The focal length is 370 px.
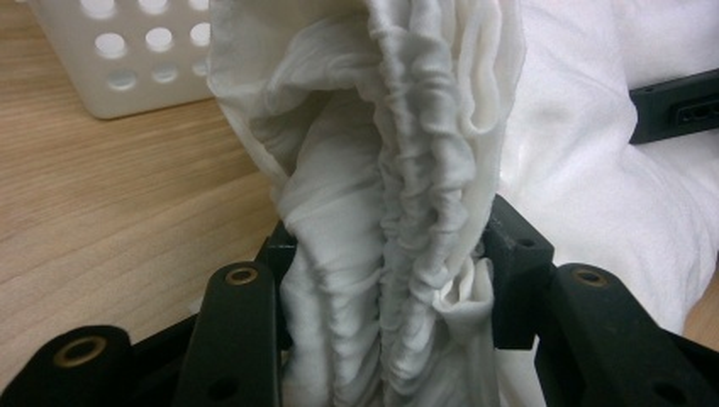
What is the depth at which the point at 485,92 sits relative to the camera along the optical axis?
0.068 m

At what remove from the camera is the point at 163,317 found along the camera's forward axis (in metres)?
0.120

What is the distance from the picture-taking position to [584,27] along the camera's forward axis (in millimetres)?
141

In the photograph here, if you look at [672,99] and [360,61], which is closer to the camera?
[360,61]

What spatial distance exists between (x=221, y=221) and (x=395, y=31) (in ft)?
0.348

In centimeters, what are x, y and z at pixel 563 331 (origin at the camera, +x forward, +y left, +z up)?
(6.2, -3.5, -2.2)

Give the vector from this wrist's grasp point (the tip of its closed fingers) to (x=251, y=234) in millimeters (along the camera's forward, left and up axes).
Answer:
(29, 51, -5)

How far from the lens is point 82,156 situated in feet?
0.451

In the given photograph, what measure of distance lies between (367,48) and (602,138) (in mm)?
110

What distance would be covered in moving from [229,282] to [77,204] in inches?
3.76

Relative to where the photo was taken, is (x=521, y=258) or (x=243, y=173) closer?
(x=521, y=258)

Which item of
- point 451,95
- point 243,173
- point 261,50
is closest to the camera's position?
point 451,95

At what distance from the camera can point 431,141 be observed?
0.067 meters

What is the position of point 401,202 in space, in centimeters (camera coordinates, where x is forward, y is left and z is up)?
(7.5, -0.8, 0.0)

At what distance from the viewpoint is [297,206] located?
85 millimetres

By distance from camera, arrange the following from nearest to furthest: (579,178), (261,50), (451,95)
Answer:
(451,95) < (261,50) < (579,178)

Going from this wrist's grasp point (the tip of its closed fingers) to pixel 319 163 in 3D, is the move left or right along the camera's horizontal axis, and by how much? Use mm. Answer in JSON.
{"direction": "left", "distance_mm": 19}

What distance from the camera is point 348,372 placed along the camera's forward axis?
81 millimetres

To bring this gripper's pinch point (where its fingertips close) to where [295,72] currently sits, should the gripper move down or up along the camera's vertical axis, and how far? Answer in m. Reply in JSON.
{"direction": "up", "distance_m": 0.035}

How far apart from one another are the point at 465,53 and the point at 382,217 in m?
0.036

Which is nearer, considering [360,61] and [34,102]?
[360,61]

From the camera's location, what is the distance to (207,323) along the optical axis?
0.059 m

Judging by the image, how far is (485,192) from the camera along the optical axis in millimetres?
72

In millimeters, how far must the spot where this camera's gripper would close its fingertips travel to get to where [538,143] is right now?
55

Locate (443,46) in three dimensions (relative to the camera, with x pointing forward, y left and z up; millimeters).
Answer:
(61, -14, 26)

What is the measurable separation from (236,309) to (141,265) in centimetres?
8.3

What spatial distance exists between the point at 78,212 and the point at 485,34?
14.0cm
